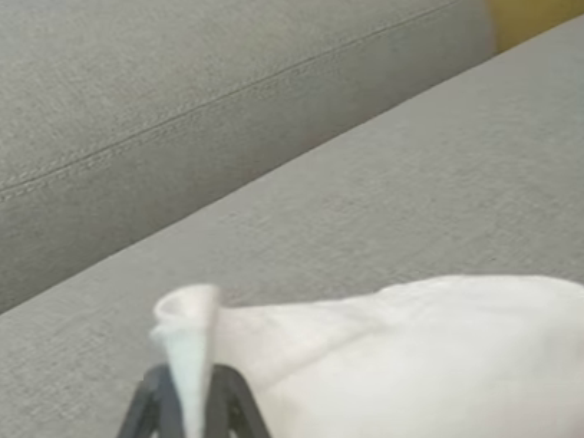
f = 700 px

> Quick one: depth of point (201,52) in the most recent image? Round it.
0.47 meters.
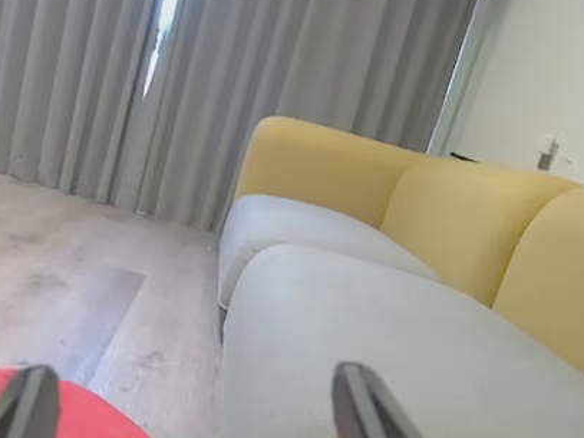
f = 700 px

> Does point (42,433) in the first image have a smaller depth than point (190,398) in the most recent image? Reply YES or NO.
YES.
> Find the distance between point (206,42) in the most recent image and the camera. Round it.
3.67 meters.
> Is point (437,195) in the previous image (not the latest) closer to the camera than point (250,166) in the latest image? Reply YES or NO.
YES.
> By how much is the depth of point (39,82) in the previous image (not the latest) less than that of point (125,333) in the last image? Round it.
1.33 meters.
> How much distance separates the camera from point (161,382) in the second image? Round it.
1.51 meters.
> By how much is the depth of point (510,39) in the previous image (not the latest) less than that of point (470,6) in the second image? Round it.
3.09 meters.
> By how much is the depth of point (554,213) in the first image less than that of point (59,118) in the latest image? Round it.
3.33 meters.
